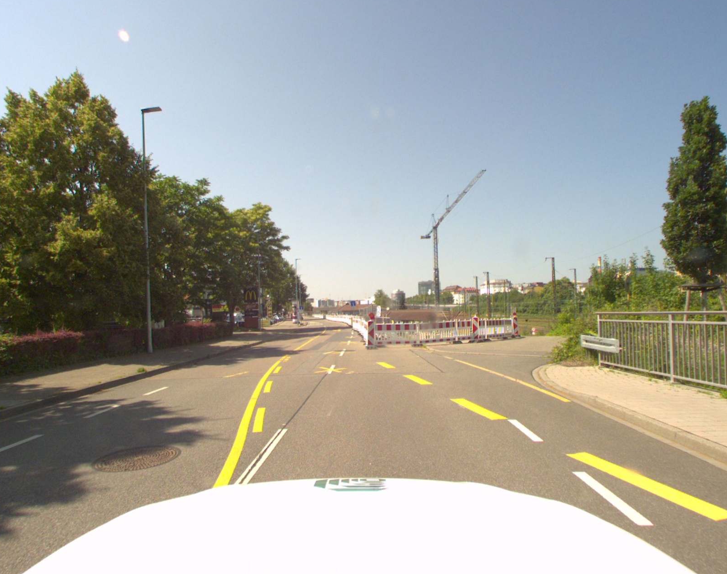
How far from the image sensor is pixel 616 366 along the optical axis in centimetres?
1069

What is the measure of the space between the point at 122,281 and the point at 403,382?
12.4 m

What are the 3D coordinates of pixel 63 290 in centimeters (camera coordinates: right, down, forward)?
(-1150, 14, 1636)

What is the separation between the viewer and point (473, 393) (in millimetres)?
7908

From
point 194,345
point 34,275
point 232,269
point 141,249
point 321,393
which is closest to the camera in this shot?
point 321,393

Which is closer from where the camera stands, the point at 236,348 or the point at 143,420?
the point at 143,420

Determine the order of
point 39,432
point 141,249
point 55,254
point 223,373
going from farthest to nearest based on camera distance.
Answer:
1. point 141,249
2. point 55,254
3. point 223,373
4. point 39,432

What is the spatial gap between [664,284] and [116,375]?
2405cm

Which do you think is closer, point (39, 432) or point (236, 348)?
point (39, 432)

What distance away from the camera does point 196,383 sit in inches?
392

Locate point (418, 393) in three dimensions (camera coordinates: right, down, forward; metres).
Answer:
(0.98, 1.94, 8.02)

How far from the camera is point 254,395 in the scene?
321 inches

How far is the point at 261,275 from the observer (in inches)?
1830

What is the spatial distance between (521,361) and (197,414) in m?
9.25

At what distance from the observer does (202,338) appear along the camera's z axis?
2511 cm

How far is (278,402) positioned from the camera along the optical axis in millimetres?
7367

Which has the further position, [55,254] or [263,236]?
[263,236]

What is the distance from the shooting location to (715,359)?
802 centimetres

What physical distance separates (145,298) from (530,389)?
16.2 m

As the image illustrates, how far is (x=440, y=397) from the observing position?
758cm

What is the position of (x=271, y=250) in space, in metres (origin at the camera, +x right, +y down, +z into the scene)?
(-10.10, -3.85, 47.87)

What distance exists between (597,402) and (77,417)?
8290mm

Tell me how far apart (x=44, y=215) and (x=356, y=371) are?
14.0 metres
